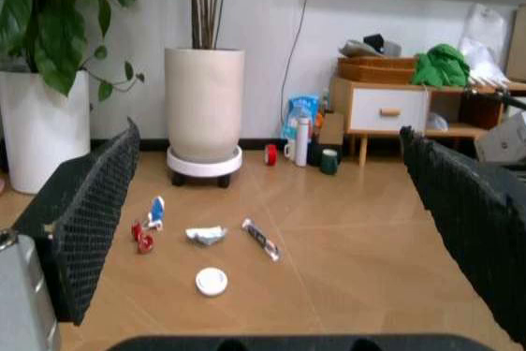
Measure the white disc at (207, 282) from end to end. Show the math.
True size ≈ 8.7 cm
Edge pixels: (198, 288), (224, 274)
Size in the image = √((224 - 198)² + (288 - 274)²) = 30 px
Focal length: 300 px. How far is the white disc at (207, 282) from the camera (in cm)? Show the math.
Depth = focal length × true size / size in the image = 300 × 8.7 / 30 = 87.0 cm
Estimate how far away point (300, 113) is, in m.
1.89
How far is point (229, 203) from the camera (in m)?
1.37
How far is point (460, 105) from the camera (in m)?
2.13
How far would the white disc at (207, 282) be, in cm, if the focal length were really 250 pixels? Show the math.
Depth = focal length × true size / size in the image = 250 × 8.7 / 30 = 72.5 cm
